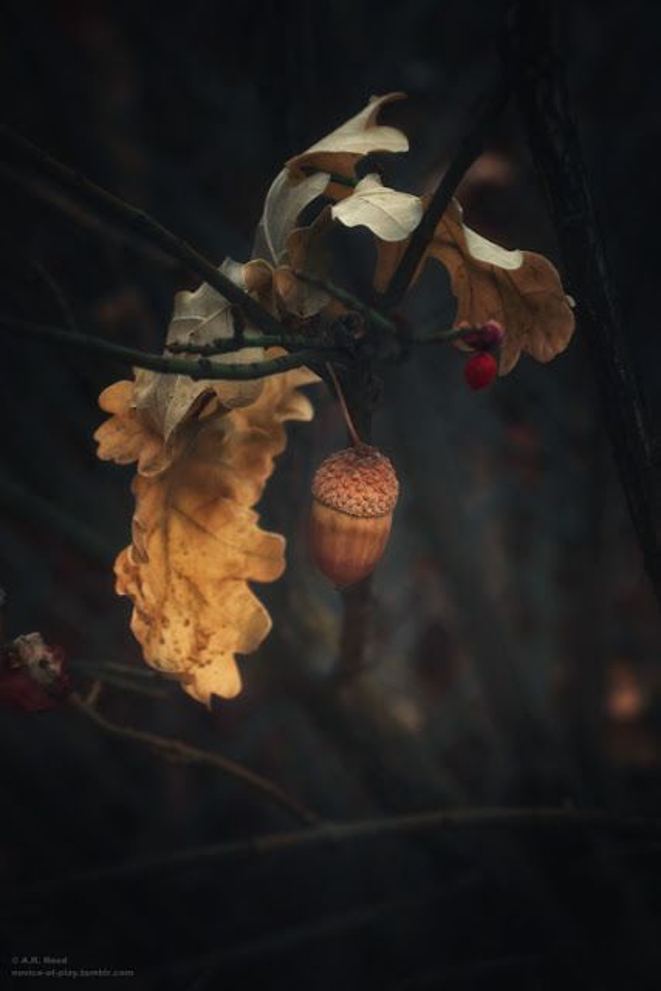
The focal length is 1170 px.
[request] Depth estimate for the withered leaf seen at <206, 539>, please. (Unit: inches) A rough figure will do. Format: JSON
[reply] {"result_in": 10}
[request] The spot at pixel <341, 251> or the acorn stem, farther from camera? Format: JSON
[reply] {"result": "spot at pixel <341, 251>"}
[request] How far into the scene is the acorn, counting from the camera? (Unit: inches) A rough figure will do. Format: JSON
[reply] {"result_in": 9}
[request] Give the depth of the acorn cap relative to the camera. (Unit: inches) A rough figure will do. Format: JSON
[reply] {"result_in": 9}
